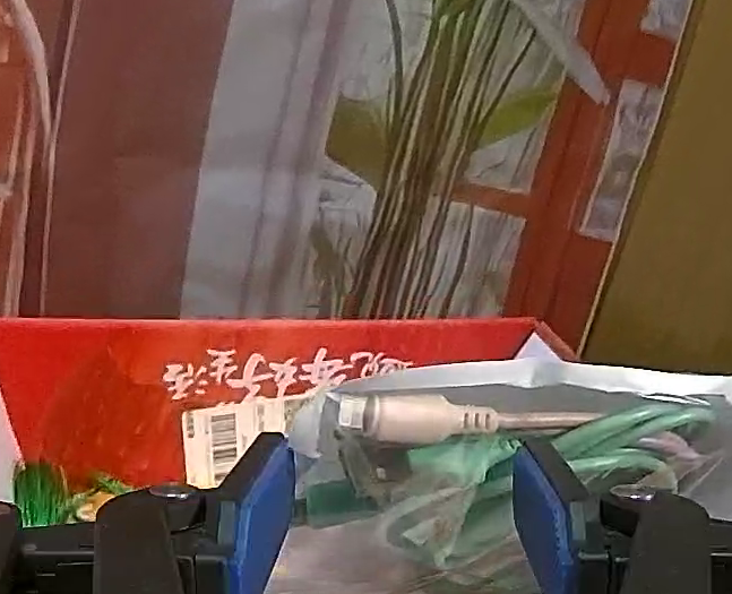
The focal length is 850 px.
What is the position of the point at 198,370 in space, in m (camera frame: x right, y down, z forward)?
(-0.082, 0.036, 0.409)

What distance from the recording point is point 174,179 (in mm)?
606

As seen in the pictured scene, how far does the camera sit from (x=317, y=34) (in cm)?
58.3

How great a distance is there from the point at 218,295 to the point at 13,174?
192mm

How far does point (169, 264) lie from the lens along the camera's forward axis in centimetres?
64.0

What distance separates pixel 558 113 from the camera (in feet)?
2.233

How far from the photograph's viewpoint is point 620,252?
2.553ft

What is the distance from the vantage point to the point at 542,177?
70.7 cm

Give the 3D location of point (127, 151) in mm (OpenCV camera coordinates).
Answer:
(-171, -102, 582)

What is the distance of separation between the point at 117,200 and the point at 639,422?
49.8 cm

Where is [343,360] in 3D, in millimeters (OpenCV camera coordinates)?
(-12, 33, 438)

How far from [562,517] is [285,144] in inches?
21.15

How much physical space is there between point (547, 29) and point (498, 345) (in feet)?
0.976

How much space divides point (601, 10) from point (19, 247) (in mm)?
492

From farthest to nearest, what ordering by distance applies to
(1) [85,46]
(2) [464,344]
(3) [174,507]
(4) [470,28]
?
1. (4) [470,28]
2. (1) [85,46]
3. (2) [464,344]
4. (3) [174,507]

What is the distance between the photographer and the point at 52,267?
60.8 centimetres

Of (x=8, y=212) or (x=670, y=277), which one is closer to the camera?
(x=8, y=212)

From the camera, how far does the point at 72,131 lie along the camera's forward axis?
560 millimetres

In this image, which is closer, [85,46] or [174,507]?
[174,507]

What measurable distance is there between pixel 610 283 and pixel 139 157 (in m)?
0.456

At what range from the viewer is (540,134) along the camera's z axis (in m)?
0.685

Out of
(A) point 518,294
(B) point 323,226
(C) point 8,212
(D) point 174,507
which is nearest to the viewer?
(D) point 174,507

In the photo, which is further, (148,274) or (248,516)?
(148,274)
